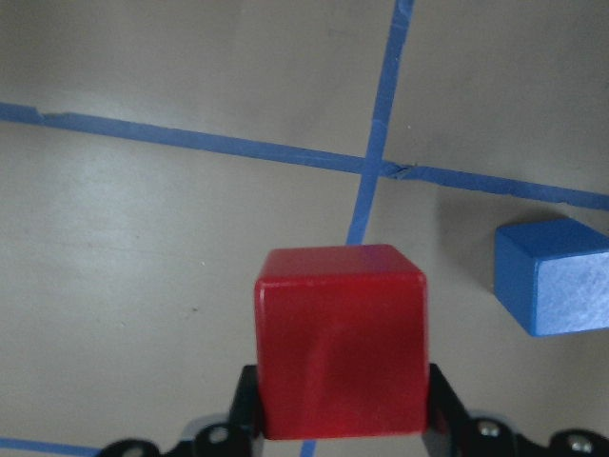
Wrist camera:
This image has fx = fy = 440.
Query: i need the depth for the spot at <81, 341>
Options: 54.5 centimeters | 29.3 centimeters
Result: 29.3 centimeters
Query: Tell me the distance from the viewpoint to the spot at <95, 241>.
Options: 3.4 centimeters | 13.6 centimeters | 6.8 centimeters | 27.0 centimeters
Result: 27.0 centimeters
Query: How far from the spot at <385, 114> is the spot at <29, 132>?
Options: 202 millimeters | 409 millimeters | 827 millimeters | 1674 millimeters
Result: 202 millimeters
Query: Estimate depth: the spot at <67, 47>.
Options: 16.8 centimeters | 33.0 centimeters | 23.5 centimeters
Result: 23.5 centimeters
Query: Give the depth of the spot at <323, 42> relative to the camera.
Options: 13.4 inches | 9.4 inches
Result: 9.4 inches
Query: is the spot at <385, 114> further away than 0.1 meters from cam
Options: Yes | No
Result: Yes
